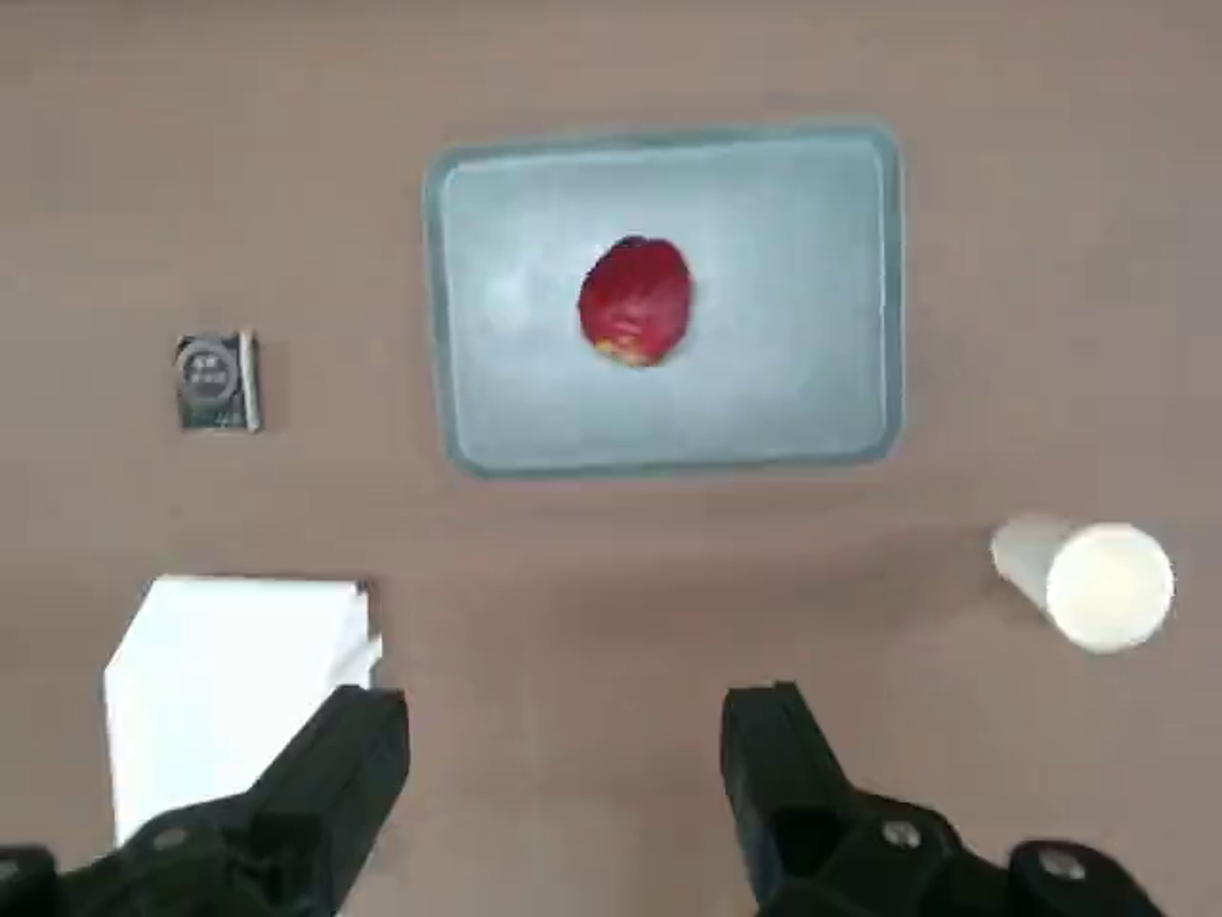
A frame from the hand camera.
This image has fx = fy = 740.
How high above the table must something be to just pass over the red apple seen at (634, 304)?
about 2.4 inches
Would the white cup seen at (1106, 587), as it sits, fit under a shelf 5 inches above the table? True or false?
true
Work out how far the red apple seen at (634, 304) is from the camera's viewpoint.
about 19.6 inches
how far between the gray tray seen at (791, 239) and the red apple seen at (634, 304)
about 5.5 inches
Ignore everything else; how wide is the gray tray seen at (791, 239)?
about 9.8 inches
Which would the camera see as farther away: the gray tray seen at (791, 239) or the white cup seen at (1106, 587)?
the gray tray
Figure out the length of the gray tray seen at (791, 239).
about 13.8 inches
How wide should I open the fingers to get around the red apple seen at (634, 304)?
about 3.0 inches
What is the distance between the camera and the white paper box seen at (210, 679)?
about 22.6 inches
